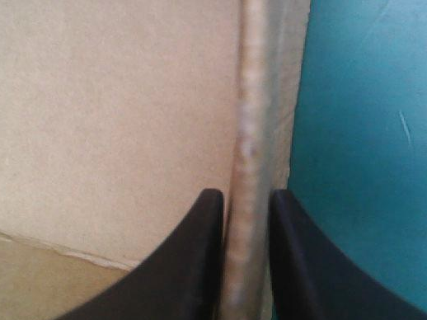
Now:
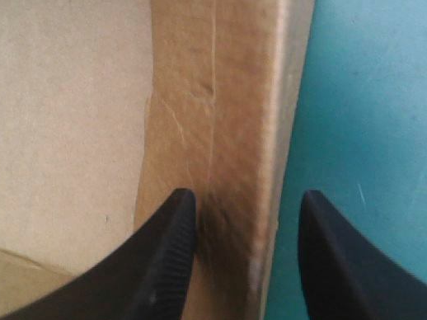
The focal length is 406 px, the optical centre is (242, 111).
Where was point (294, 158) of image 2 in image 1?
[312, 84]
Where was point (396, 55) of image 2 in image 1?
out of view
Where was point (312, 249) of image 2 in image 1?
on the gripper
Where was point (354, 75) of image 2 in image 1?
out of view
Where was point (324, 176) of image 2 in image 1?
[353, 105]
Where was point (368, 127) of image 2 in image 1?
[411, 32]
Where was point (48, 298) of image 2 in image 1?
on the gripper
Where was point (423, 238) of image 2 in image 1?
out of view
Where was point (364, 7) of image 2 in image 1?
out of view
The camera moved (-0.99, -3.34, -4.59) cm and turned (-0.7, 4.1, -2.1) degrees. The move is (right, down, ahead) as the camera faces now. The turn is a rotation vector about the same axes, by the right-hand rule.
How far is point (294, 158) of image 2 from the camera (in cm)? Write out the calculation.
Same point in image 1: (312, 84)
Lens distortion: small
Without the rotation = (312, 84) rotated by (0.7, -4.1, 2.1) degrees = (283, 81)
Shift in y = 81 − 158 = -77 px
Pixels from centre = 81 − 111 = -30 px
Depth = (focal length × move down − pixels from centre × move ahead) ÷ shift = (406 × (-3.34) − (-30) × (-4.59)) ÷ (-77) = (-1356.04 − 137.7) ÷ (-77) = -1493.74 ÷ (-77) = 19.4 cm
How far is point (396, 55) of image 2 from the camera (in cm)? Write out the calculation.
Same point in image 1: out of view, so can't triangulate
Depth ≈ 17.9 cm
